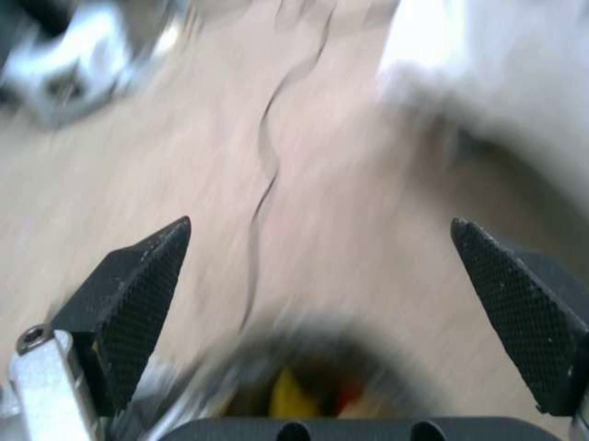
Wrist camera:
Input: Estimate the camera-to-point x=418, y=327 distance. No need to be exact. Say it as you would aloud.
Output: Fifty-seven centimetres
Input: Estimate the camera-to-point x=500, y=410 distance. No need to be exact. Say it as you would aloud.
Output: Forty-six centimetres
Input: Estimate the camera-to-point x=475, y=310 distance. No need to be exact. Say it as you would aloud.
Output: Fifty-seven centimetres
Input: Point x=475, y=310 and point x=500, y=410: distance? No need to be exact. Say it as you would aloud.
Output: Fourteen centimetres
